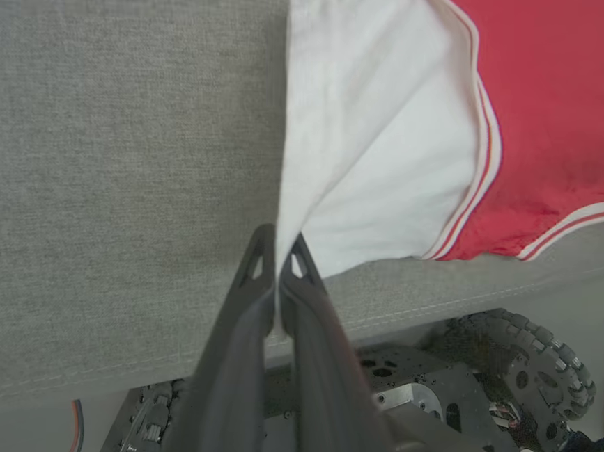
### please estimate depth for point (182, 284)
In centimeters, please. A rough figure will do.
16 centimeters.

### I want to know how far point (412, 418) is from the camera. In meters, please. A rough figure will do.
0.40 meters.

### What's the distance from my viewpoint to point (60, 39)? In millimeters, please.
122 millimeters.

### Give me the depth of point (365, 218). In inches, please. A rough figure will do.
7 inches.

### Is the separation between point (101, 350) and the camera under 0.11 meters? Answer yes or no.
No.

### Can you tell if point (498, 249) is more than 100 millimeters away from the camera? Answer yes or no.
Yes.

